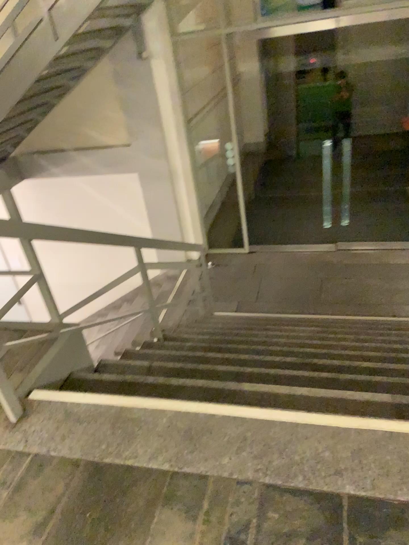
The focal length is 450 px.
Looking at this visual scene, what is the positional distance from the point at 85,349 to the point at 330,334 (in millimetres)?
2056

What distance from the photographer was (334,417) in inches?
72.1

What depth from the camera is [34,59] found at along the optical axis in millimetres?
4066

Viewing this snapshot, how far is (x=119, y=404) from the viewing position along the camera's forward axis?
196cm

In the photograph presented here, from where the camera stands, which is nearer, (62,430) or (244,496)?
(244,496)

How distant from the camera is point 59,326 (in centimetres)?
254

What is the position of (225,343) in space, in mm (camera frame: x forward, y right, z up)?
(3402, 167, -572)

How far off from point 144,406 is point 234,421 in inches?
15.1

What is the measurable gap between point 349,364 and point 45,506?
1824 mm

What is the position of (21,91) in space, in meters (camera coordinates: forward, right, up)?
(4.28, -1.72, 1.66)

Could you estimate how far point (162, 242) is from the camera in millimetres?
3564

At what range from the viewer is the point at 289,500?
147 cm

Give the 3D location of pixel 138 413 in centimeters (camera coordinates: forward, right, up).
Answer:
(191, -27, -62)

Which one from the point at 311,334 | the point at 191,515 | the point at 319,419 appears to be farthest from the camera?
the point at 311,334

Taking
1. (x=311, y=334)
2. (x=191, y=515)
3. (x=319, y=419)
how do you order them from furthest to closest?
1. (x=311, y=334)
2. (x=319, y=419)
3. (x=191, y=515)

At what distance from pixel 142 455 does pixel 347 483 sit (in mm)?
737

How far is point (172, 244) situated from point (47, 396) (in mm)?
1966

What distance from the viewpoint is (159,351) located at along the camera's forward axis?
309 cm

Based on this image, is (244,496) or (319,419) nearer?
(244,496)

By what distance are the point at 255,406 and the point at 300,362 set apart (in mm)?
893

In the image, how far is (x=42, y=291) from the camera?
7.82ft

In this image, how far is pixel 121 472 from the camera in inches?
65.6

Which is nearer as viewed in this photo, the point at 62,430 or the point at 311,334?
the point at 62,430
